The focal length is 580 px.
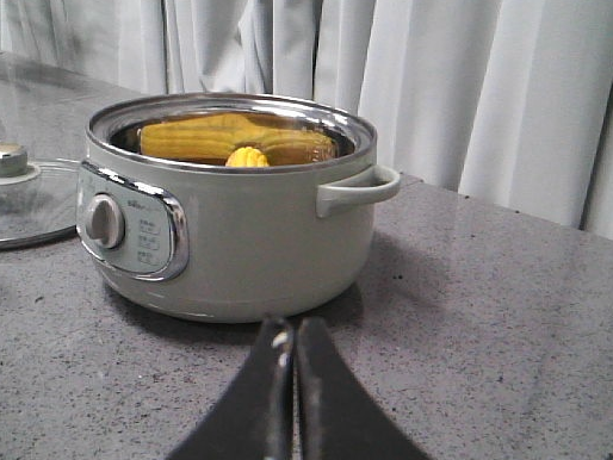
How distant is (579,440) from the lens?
14.52 inches

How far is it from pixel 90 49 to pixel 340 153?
0.94 m

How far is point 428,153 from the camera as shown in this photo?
780mm

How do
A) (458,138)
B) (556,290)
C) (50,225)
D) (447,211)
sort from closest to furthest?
(556,290), (50,225), (447,211), (458,138)

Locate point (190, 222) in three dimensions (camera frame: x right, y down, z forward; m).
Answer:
(-0.078, -0.005, 0.392)

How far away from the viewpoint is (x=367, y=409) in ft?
0.27

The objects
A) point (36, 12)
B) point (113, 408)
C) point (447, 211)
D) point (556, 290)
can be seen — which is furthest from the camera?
point (36, 12)

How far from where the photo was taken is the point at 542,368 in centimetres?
43.2

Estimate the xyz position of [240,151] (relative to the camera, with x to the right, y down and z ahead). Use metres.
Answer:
(-0.063, -0.075, 0.552)

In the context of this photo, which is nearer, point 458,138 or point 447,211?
point 447,211

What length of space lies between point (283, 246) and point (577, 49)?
413mm

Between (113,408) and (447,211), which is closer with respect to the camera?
(113,408)

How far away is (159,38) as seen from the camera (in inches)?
42.44

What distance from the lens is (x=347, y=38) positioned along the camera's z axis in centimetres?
80.7

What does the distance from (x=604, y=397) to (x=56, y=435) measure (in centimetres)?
35.0

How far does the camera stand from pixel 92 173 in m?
0.42

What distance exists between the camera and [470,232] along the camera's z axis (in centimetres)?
64.1

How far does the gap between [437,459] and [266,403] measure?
0.964 ft

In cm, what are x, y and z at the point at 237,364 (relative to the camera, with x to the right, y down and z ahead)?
(-4.8, 9.3, 41.0)

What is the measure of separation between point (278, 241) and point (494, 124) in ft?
1.34

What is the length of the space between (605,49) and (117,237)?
0.52 metres

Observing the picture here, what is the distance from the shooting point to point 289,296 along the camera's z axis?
0.43m

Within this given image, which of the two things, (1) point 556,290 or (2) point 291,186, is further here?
(1) point 556,290
